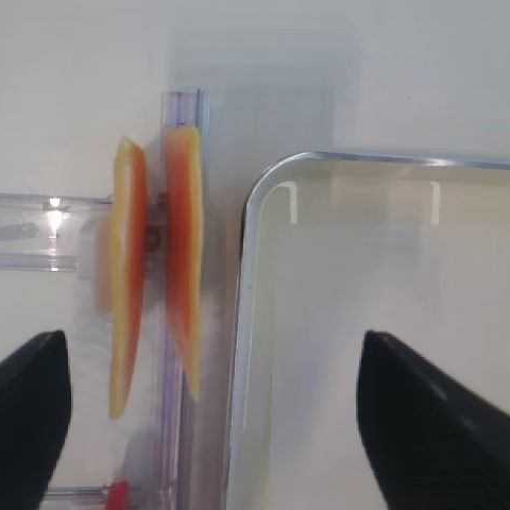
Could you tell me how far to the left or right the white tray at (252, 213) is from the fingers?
20 millimeters right to line up with the white tray at (252, 213).
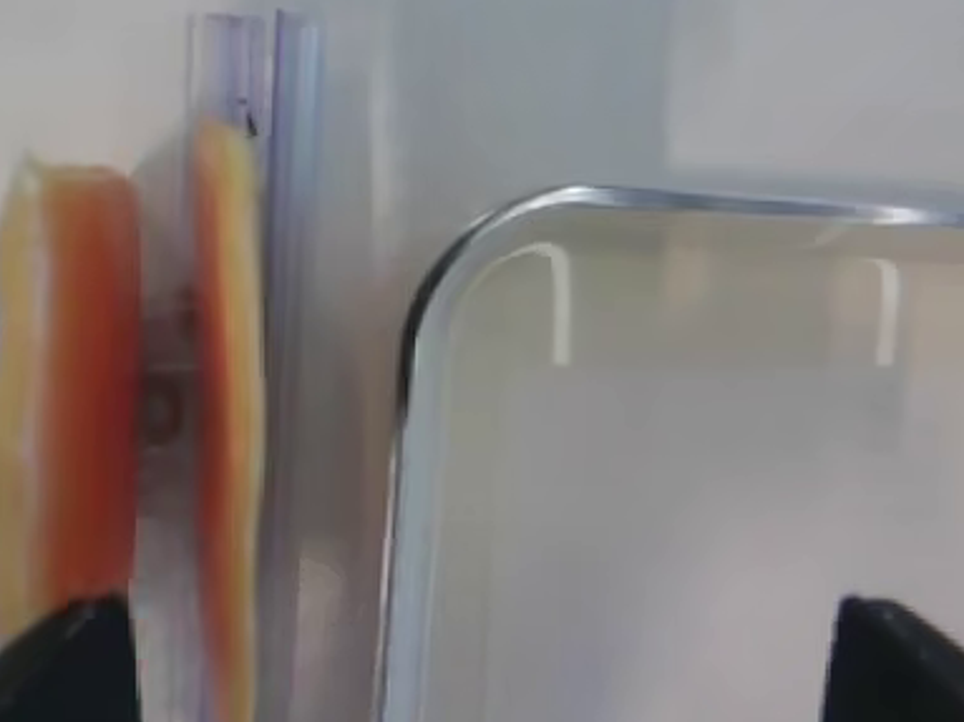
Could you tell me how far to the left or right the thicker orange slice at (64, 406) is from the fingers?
45 millimeters left to line up with the thicker orange slice at (64, 406).
